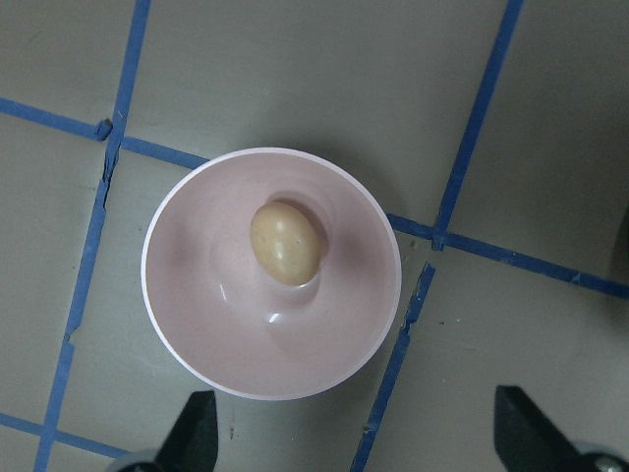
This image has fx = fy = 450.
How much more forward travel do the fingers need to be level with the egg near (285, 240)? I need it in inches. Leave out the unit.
5.0

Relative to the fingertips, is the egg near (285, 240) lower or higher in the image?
higher

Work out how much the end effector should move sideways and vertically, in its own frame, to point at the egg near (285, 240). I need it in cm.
3.2 to the left; 4.3 up

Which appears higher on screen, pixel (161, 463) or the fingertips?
the fingertips

